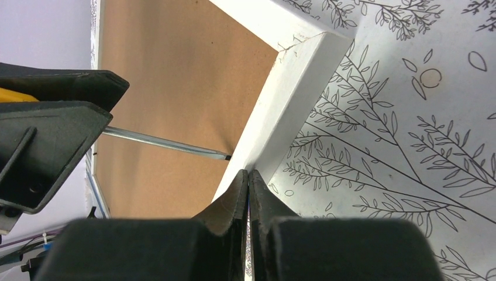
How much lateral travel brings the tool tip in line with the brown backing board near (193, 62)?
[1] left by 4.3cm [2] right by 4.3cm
1
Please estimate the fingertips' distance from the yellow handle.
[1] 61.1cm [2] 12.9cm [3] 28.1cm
2
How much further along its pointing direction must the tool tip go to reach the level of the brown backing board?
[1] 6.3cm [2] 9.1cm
2
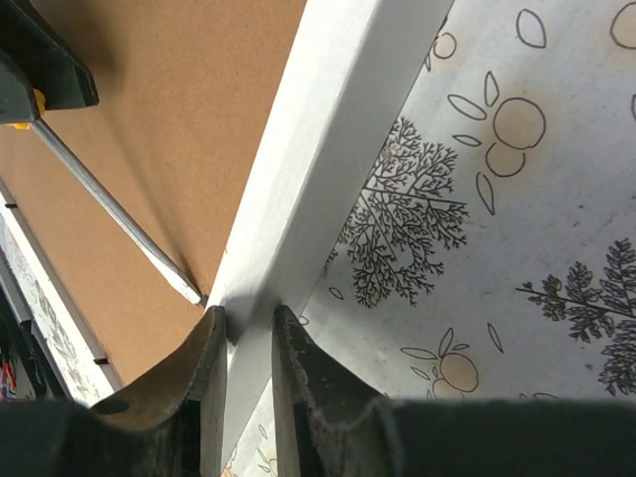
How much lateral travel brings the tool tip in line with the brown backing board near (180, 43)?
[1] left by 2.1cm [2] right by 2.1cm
1
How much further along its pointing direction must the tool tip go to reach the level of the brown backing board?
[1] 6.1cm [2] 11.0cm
1
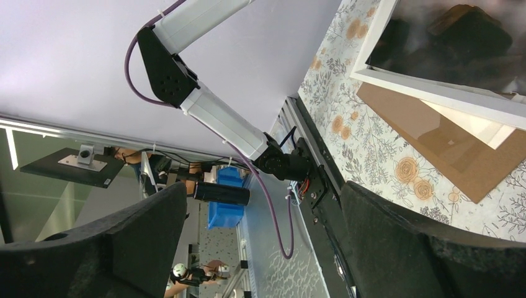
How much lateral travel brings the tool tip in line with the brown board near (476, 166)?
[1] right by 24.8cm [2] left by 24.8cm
1
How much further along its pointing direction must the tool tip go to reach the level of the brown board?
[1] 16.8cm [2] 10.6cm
2
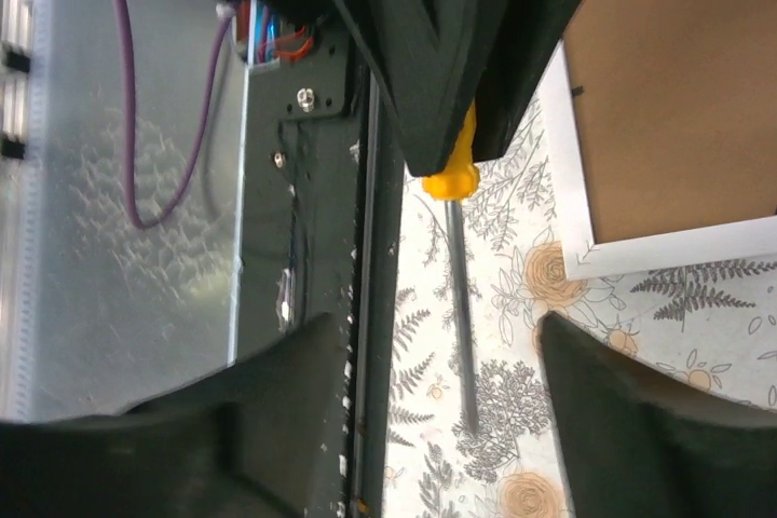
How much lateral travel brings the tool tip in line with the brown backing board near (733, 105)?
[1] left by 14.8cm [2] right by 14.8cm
2
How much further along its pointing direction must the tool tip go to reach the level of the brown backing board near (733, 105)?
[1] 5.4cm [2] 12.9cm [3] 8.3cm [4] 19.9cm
2
